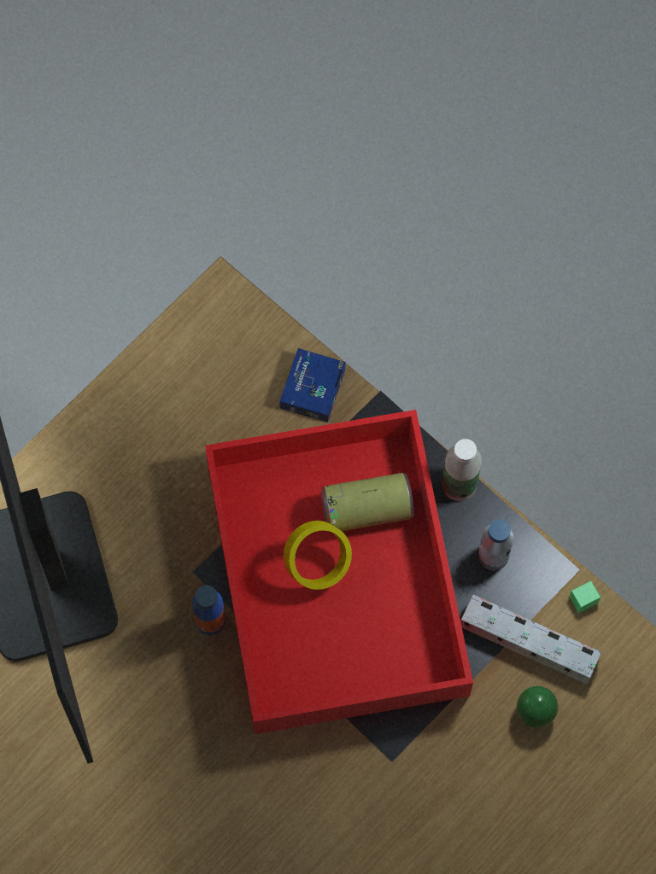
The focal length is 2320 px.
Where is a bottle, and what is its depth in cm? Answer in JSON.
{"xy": [495, 545], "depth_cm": 316.1}
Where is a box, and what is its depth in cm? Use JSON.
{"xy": [313, 385], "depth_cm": 331.4}
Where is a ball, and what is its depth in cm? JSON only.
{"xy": [537, 707], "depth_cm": 312.6}
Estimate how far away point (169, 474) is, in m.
3.297
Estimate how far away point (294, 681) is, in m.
3.190
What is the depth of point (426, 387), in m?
4.244
